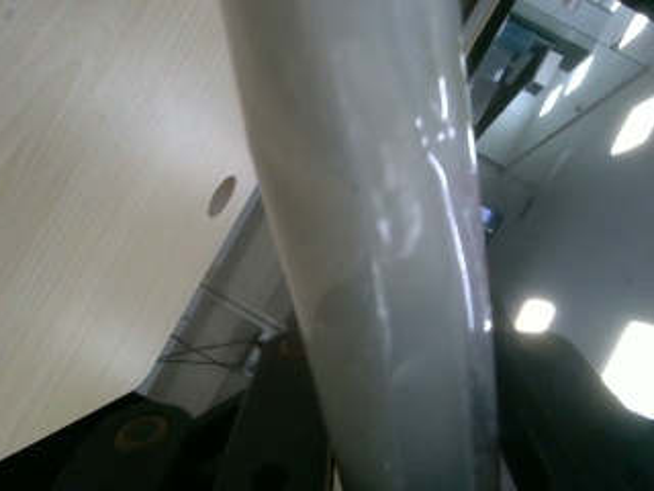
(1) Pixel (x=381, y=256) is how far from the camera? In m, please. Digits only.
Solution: 0.059
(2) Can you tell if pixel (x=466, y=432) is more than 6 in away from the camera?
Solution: nope
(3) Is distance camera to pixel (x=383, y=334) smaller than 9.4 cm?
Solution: yep
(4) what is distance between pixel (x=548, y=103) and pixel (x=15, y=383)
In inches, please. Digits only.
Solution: 159.4
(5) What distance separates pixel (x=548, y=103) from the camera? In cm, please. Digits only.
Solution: 356.6
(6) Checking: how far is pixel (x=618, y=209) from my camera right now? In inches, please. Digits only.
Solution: 118.2
